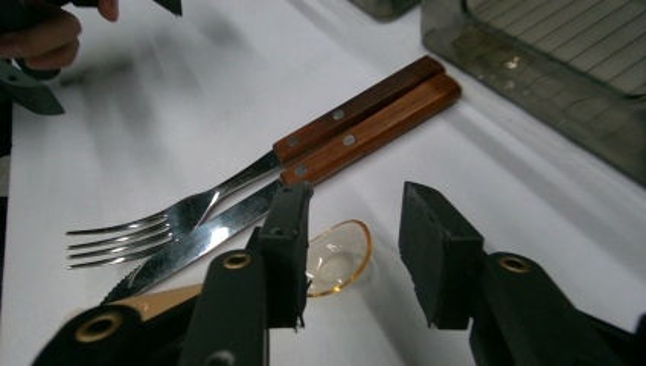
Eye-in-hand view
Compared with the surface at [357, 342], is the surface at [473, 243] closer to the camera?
yes

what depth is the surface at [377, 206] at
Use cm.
14.7

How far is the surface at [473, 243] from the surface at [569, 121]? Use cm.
10.4

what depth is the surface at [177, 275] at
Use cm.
15.1

